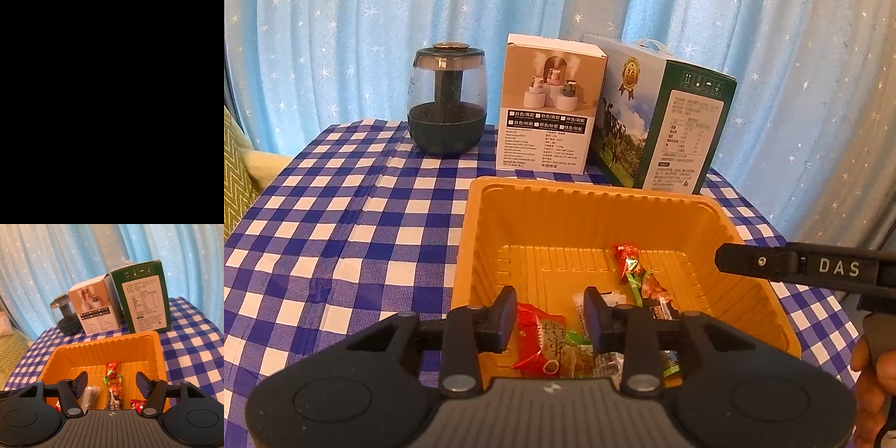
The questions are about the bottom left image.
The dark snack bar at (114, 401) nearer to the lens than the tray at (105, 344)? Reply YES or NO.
YES

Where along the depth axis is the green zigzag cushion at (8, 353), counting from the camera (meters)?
Looks like 0.932 meters.

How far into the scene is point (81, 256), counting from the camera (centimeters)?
Looks like 61.6 centimeters.

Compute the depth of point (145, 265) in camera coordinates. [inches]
Roughly 10.5 inches from the viewpoint.

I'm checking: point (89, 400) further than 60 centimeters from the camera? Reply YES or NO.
NO

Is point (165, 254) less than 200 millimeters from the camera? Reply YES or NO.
NO

